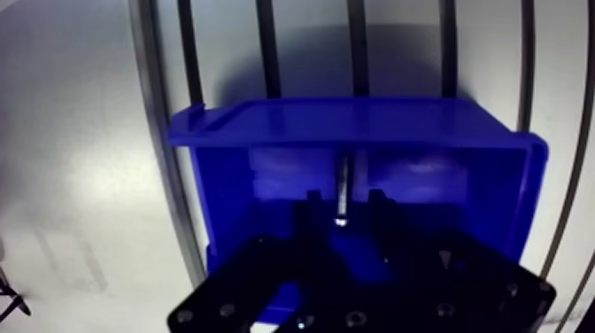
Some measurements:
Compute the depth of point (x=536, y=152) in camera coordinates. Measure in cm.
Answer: 10.2 cm
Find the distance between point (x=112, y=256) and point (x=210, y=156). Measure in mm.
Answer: 166 mm
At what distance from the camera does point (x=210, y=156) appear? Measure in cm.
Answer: 18.5 cm
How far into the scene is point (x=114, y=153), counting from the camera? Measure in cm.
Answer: 22.2 cm
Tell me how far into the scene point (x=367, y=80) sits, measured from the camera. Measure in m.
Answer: 0.180 m
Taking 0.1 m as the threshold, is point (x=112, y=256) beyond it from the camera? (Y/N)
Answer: Y
